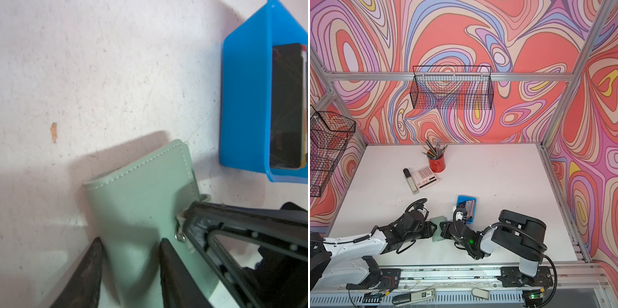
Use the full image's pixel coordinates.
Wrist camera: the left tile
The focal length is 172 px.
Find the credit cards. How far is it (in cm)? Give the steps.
Location: (285, 107)
Opposite edges: (291, 170), (294, 43)
Size in pixels = sqrt((294 - 291)^2 + (170 - 43)^2) = 127 px
Actual size ≈ 9.7 cm
Distance = focal length * actual size / size in pixels = 172 * 9.7 / 127 = 13.1 cm
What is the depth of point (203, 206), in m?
0.098
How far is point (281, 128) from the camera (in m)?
0.139
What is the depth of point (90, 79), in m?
0.098
